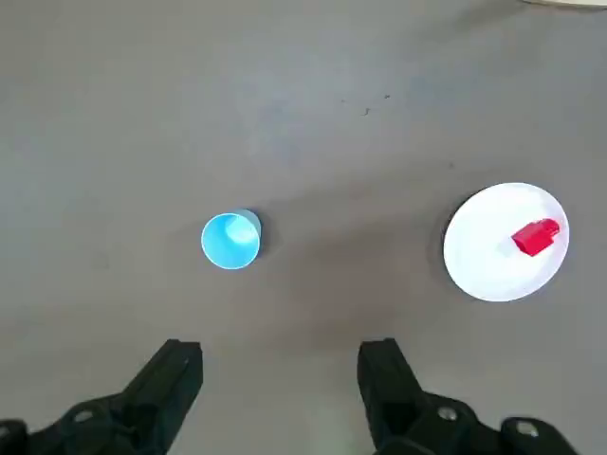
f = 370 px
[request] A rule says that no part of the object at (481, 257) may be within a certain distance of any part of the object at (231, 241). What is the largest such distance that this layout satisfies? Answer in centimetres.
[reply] Roughly 26.9 cm.
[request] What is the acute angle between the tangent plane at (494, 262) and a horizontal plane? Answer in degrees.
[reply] Roughly 3°.
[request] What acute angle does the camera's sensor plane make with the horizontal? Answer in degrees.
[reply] Roughly 14°.
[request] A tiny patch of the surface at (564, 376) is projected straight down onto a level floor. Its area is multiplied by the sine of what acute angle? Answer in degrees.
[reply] Roughly 90°.
